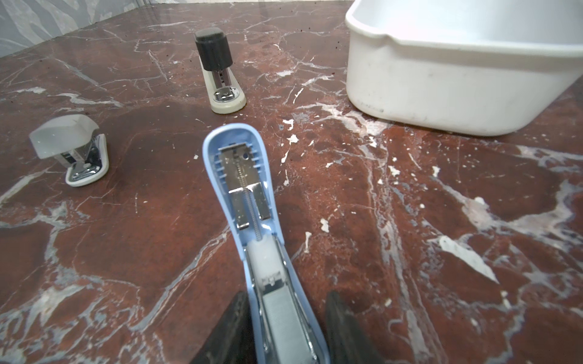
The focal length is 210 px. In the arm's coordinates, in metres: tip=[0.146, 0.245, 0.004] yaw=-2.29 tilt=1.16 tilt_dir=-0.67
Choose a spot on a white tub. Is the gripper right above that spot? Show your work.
White tub: at (462, 66)
Spot straight below the gripper: (281, 300)
Error right in the picture ≈ 0.117 m
Error up in the picture ≈ 0.112 m
Picture right, in the arm's axes = (cos(yaw), sin(yaw)) = (cos(-2.29), sin(-2.29)) = (-0.659, -0.752)
Picture up, in the arm's axes = (-sin(yaw), cos(yaw)) = (0.752, -0.659)
Move = error right × picture right + error up × picture up = 0.117 × (-0.659, -0.752) + 0.112 × (0.752, -0.659) = (0.007, -0.162) m
Target = tip + move = (0.146, 0.245) + (0.007, -0.162) = (0.153, 0.083) m
Distance to move = √(0.007² + (-0.162)²) = 0.162 m
Lined up (within 0.02 m)? 0.162 ≥ 0.02, so no
